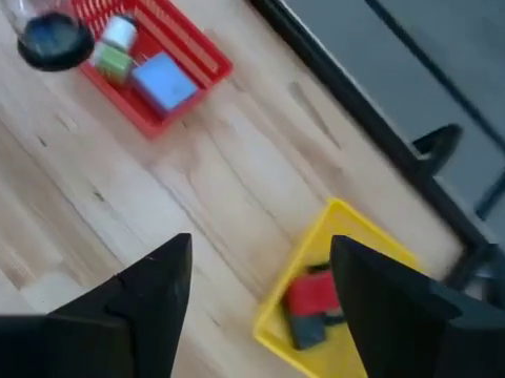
Q: if the hand moves 20 inches straight ahead, does it still fall short of the red basket seen at (209, 50)
Reply YES or NO.
A: NO
Q: How far the fingers are from the blue block seen at (164, 80) in inches?
A: 11.2 inches
Q: Side offset from my fingertips to the red basket seen at (209, 50) in inches?
A: Left 1.2 inches
